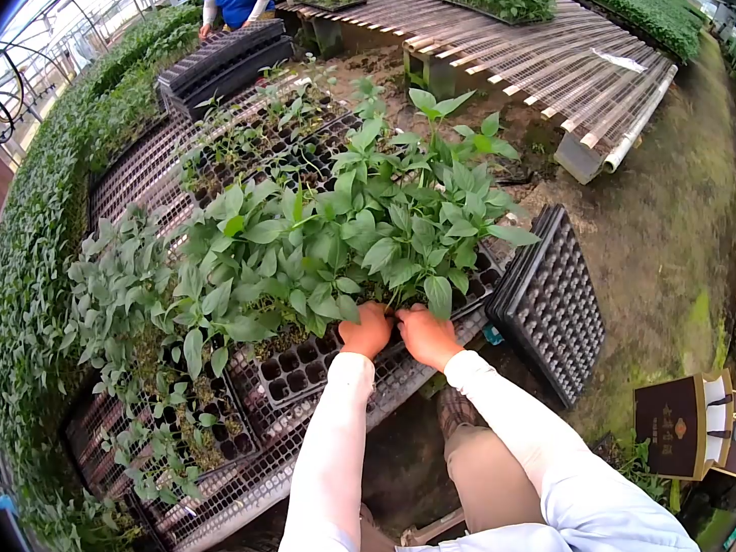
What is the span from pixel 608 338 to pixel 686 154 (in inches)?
67.23

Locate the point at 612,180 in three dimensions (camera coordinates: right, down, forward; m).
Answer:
(1.109, -0.452, 1.054)

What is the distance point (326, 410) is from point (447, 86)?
1595mm

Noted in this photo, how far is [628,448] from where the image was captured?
2.032ft

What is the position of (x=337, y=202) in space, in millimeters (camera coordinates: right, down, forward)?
(-45, -105, 443)

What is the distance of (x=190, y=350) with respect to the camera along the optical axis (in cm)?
34.5

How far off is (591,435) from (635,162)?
137.4cm

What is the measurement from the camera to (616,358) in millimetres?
762

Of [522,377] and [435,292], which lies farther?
[522,377]

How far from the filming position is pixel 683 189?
1.017 metres

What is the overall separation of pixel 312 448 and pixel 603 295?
104.5 centimetres

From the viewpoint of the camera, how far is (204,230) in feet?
1.509

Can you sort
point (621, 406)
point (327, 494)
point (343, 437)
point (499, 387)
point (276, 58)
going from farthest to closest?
1. point (276, 58)
2. point (621, 406)
3. point (499, 387)
4. point (343, 437)
5. point (327, 494)

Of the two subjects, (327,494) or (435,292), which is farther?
(435,292)

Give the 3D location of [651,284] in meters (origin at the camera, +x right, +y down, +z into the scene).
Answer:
(1.100, 0.036, 0.839)

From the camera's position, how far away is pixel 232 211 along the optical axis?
44.6cm

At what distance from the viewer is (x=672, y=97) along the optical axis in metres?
1.414

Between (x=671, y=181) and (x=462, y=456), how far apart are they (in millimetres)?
1866

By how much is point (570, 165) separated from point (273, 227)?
1.215 metres

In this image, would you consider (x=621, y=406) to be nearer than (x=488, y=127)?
No

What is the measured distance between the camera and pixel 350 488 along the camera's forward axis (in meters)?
0.303

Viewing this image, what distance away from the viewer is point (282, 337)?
608mm

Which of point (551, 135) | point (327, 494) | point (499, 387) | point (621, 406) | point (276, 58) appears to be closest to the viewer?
point (327, 494)
